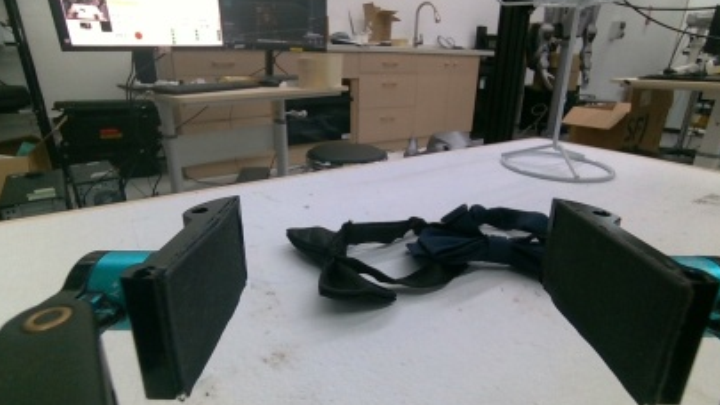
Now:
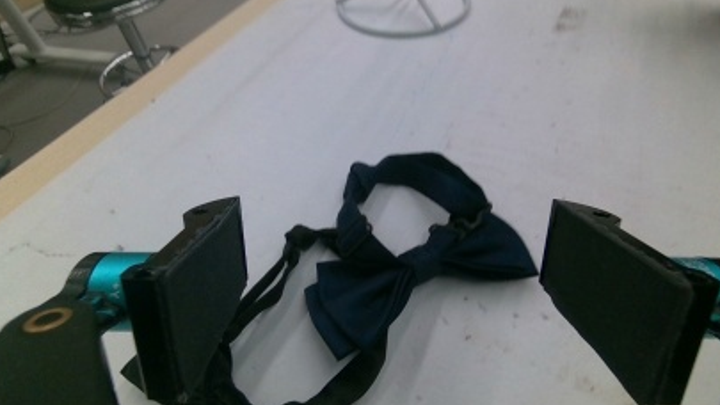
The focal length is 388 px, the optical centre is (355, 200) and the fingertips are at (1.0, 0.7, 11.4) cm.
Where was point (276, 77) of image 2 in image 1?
[440, 175]
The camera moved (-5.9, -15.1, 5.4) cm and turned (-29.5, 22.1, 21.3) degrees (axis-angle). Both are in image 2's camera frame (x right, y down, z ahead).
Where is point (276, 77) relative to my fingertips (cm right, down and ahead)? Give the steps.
Same point in image 1: (440, 175)
Lens distortion: small
Without the rotation = (440, 175) rotated by (29.5, -22.1, -21.3) degrees = (228, -57)
Shift in y = -57 - 77 = -134 px
Pixels from centre = -57 - 200 = -257 px
Depth = (focal length * move down - pixels from centre * move ahead) / shift = (388 * (-15.1) - (-257) * 5.4) / (-134) = (-5858.8 - (-1387.8)) / (-134) = -4471 / (-134) = 33.4 cm
Right of the camera = (x - centre x) * depth / focal length = (276 - 355) * 33.4 / 388 = -6.8 cm
Down from the camera = (y - centre y) * depth / focal length = (77 - 200) * 33.4 / 388 = -10.6 cm
From the fingertips = (right, down, depth) - fingertips = (-6.8, -10.6, 33.4) - (1.0, 0.7, 11.4) = (-7.8, -11.3, 22.0) cm
Between the fingers? no
